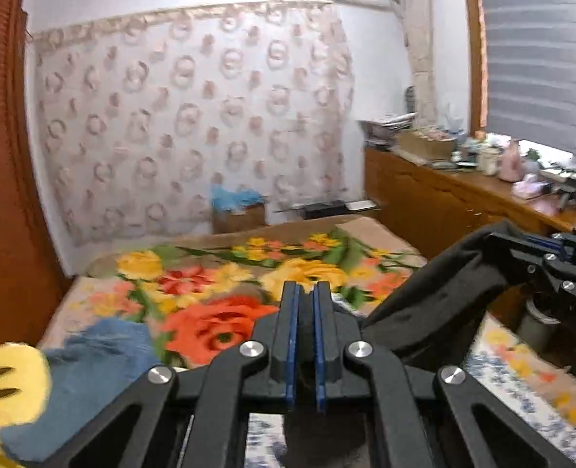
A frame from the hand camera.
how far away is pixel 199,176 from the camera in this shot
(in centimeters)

Roughly 196.3 cm from the viewpoint.

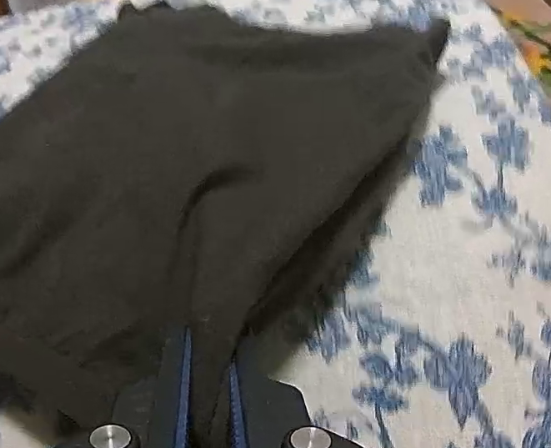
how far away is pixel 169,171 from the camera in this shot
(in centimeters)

Roughly 20.4 cm from the viewpoint.

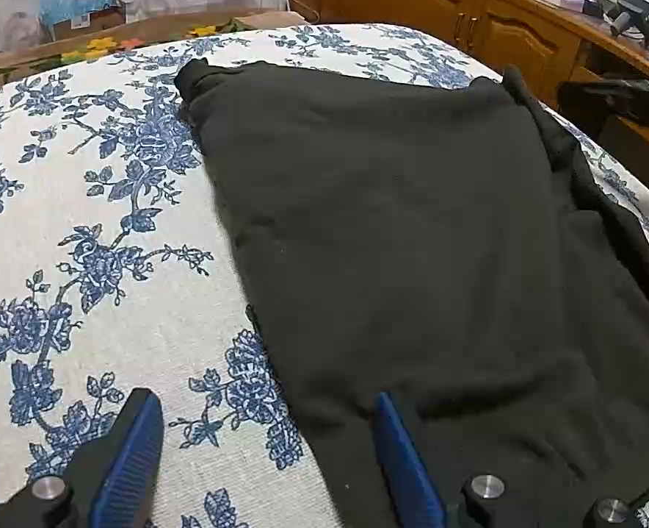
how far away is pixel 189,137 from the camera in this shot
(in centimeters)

Roughly 22.0 cm from the viewpoint.

